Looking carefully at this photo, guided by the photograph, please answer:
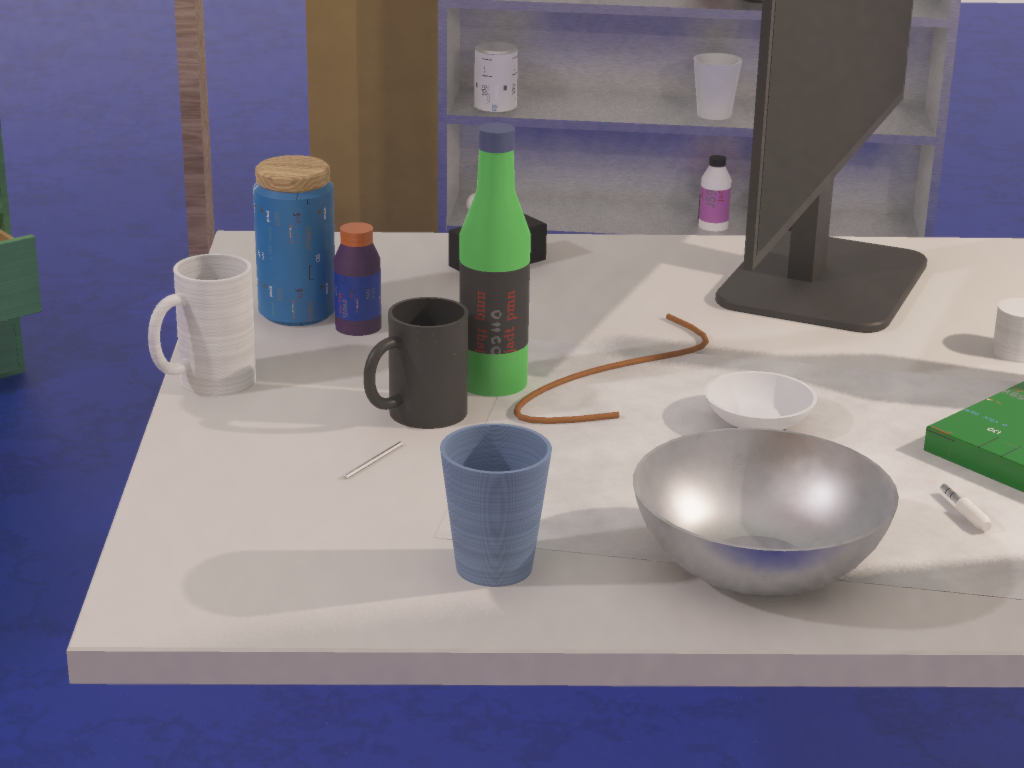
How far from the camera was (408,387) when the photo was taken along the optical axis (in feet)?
5.14

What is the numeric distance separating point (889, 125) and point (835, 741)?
1.31m

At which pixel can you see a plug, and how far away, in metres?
(968, 509), 1.443 metres

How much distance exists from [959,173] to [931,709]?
7.309 ft

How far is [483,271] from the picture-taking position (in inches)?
62.58

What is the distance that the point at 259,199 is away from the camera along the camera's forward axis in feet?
5.67

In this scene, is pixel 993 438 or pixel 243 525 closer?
pixel 243 525

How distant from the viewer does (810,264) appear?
73.26 inches

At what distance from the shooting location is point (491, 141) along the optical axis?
1557mm

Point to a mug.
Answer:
(210, 325)

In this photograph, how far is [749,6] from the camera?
3.18 metres

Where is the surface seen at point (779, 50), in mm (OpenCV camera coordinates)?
(219, -273, 1552)

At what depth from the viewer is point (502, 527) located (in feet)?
4.33

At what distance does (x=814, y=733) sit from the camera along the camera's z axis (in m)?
2.36

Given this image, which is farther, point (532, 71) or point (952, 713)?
point (532, 71)

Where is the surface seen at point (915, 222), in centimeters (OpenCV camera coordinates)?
(72.8, -29.1, 342.5)

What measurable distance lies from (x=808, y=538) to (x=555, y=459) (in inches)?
9.03

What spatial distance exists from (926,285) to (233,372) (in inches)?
27.95
